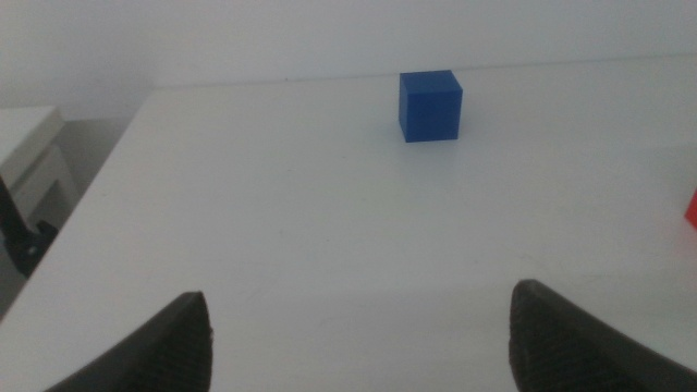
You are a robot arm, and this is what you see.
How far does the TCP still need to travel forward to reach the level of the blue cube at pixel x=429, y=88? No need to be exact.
I'd say 347 millimetres.
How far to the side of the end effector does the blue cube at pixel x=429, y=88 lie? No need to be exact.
For the blue cube at pixel x=429, y=88: 70 millimetres right.
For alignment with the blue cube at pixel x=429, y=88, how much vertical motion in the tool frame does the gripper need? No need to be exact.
It's 4 millimetres up.
